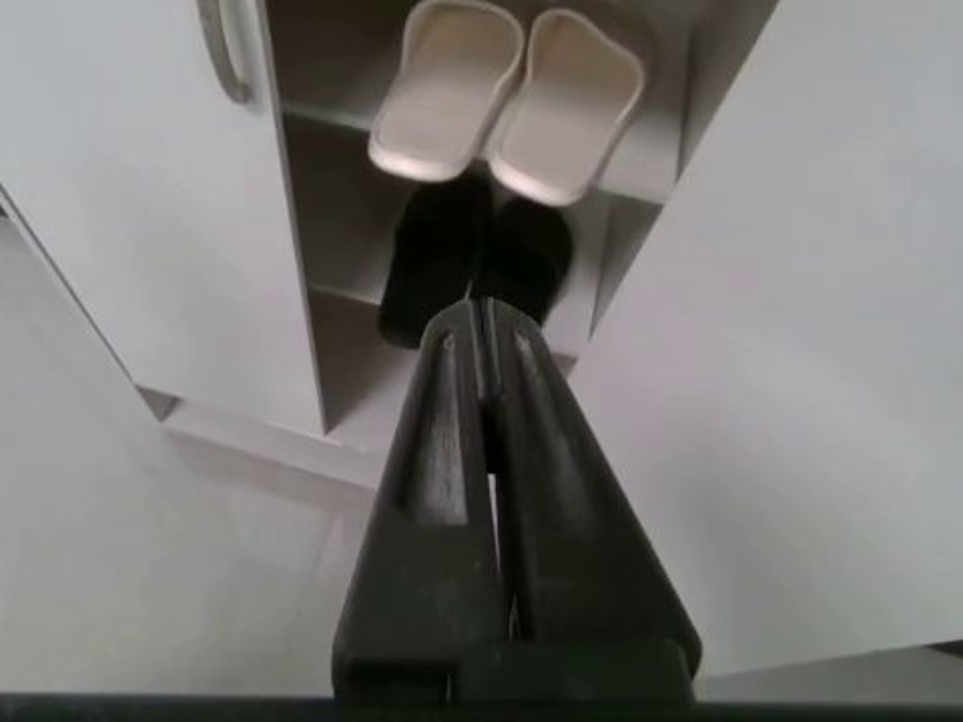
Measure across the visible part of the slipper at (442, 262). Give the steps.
Real size ~ 8.5 cm
Endpoints: (396, 246), (471, 273)
Size in pixels = sqrt((471 - 396)**2 + (273 - 246)**2) = 80 px
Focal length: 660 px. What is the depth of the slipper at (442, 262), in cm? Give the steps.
Distance from the camera = focal length * real size / size in pixels = 660 * 8.5 / 80 = 70.1 cm
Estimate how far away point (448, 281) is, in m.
0.666
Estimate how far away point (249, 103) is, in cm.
44.5
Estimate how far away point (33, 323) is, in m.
1.036
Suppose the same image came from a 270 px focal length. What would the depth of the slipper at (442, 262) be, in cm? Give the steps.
Distance from the camera = focal length * real size / size in pixels = 270 * 8.5 / 80 = 28.7 cm
